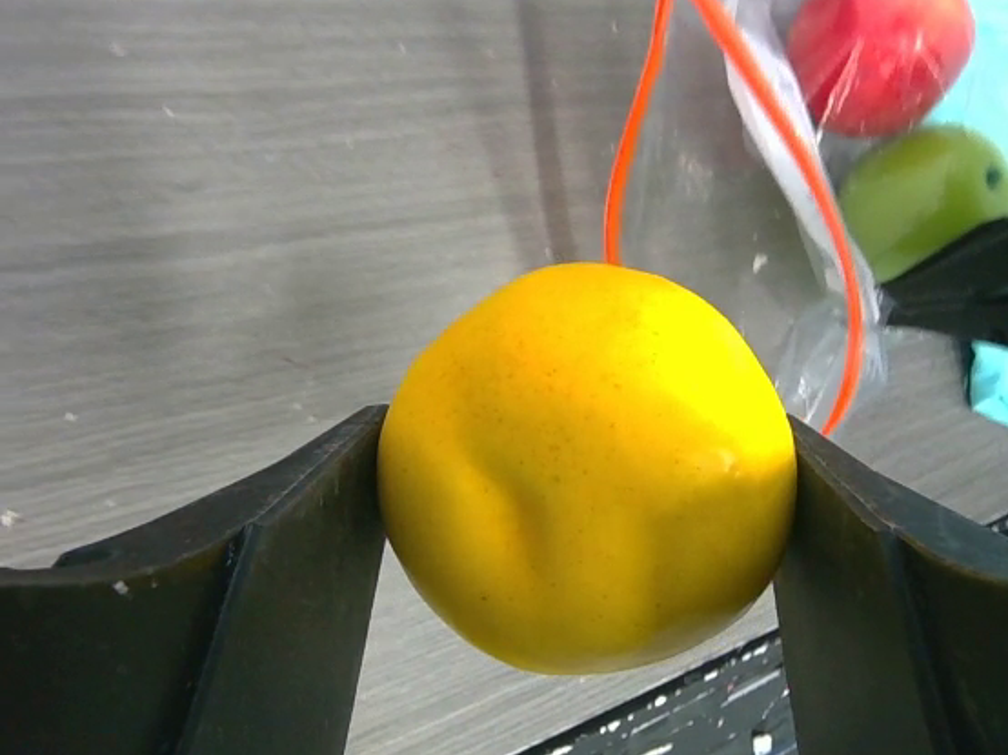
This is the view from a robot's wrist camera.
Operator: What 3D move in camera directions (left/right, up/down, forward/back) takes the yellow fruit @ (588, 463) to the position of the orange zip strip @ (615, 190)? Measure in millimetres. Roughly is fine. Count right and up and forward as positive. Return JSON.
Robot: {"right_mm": 14, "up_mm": 85, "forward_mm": 210}
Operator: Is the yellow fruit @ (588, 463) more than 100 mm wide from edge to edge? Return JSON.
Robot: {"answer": false}
